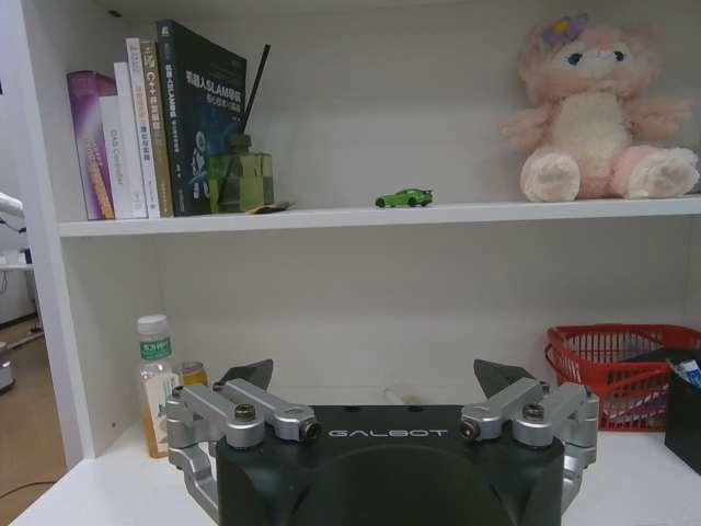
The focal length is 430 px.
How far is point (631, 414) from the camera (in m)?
0.629
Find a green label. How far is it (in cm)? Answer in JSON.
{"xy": [156, 350], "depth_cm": 61.1}
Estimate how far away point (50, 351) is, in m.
0.857
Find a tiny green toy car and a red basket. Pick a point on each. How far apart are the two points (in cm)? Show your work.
Tiny green toy car: pixel (403, 197), depth ≈ 58.7 cm
Red basket: pixel (613, 367), depth ≈ 60.2 cm
Difference in the image plane ≈ 38.0 cm
Depth difference = 60.2 - 58.7 = 1.5 cm
Total distance = sqrt(difference in the image plane^2 + depth difference^2) = sqrt(38.0^2 + 1.5^2) = 38.0 cm
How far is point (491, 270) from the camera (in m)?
0.773
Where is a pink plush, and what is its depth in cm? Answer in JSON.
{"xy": [598, 110], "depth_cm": 60.1}
